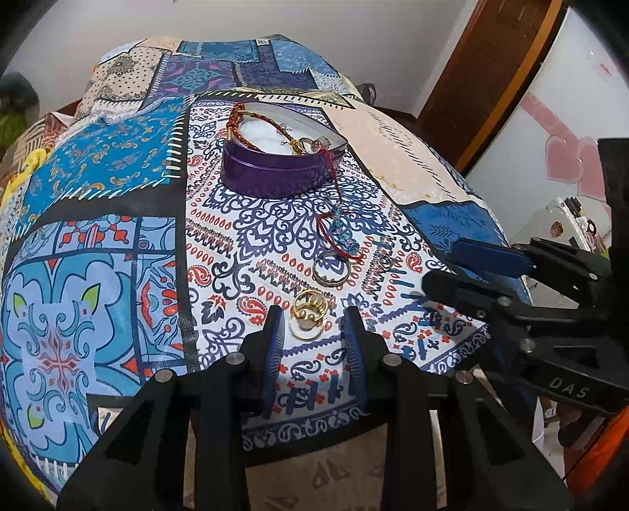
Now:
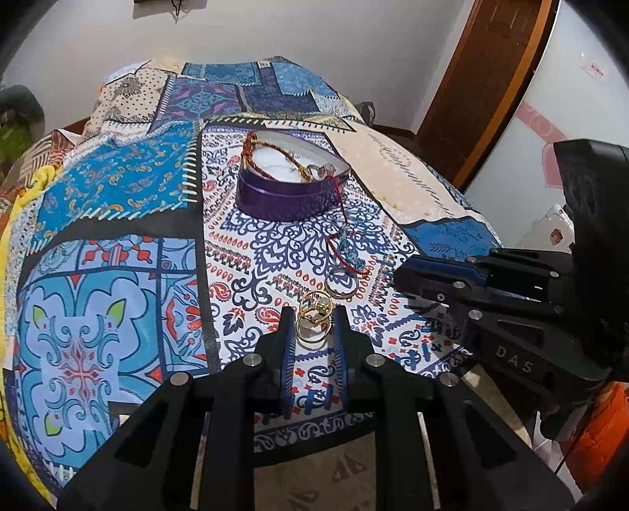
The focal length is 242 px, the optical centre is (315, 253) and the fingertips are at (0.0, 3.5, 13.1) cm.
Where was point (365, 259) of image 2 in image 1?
[360, 240]
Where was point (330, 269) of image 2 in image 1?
[320, 253]
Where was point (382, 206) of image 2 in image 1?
[380, 185]
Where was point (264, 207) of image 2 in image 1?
[250, 183]
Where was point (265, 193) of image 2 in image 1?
[252, 167]
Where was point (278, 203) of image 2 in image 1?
[266, 178]
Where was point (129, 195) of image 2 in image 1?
[112, 173]
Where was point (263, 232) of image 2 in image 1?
[248, 210]
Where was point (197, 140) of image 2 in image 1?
[185, 114]
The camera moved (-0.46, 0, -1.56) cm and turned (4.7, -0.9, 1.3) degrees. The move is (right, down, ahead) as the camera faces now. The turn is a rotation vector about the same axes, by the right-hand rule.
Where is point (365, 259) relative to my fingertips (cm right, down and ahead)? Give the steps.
In image 1: (360, 240)
Lens distortion: small
Without the rotation = (360, 240) rotated by (-4.7, 0.9, -1.3) degrees = (364, 259)
Shift in x = 364 - 365 = -1 px, too small to triangulate
Estimated depth ~ 17.2 cm
Right of the camera = (x - centre x) * depth / focal length = (365 - 315) * 17.2 / 242 = 3.6 cm
Down from the camera = (y - centre y) * depth / focal length = (259 - 253) * 17.2 / 242 = 0.4 cm
From the fingertips = (right, down, depth) - fingertips = (3.6, 0.4, 17.2) - (0.0, 3.5, 13.1) = (3.6, -3.1, 4.1) cm
Between the fingers? no
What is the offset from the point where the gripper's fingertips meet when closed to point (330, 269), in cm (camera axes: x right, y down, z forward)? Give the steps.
In image 1: (320, 253)
Lens distortion: small
Without the rotation = (320, 253) rotated by (-4.7, 0.9, -1.3) degrees = (324, 273)
Shift in x = 324 - 330 = -6 px, too small to triangulate
Estimated depth ~ 16.2 cm
Right of the camera = (x - centre x) * depth / focal length = (330 - 315) * 16.2 / 242 = 1.0 cm
Down from the camera = (y - centre y) * depth / focal length = (269 - 253) * 16.2 / 242 = 1.1 cm
From the fingertips = (right, down, depth) - fingertips = (1.0, 1.1, 16.2) - (0.0, 3.5, 13.1) = (1.0, -2.4, 3.1) cm
Between the fingers? no
